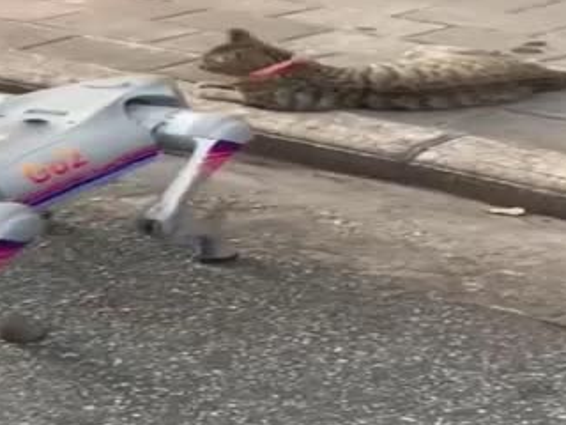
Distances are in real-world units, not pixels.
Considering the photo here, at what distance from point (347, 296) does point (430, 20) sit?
111 inches

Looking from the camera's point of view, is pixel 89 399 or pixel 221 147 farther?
pixel 221 147

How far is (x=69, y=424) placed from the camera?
146 inches

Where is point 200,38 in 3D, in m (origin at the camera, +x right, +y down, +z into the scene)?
(-0.31, -0.67, 6.85)

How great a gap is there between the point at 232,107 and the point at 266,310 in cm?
169

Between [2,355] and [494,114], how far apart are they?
7.39 feet

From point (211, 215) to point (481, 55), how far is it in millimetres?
1380

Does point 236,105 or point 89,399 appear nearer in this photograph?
point 89,399

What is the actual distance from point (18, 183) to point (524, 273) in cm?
137

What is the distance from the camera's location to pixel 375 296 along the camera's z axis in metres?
4.45

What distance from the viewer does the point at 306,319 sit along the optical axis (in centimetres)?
430

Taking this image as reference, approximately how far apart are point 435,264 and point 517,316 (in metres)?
0.42

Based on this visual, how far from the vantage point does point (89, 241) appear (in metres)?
4.85

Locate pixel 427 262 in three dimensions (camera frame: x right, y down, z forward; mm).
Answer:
(375, 131, 4706)

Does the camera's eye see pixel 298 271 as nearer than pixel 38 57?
Yes

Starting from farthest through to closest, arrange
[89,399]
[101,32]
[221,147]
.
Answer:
[101,32] > [221,147] > [89,399]

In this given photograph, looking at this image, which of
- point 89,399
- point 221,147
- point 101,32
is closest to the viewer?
point 89,399

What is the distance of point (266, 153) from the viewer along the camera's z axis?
18.8 feet

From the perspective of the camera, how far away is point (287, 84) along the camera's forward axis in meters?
5.84

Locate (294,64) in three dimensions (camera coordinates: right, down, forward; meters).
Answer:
(0.04, -0.49, 5.93)

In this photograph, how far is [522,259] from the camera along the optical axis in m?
4.74

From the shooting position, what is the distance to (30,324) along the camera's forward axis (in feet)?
13.4

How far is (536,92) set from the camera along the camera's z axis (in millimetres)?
5955
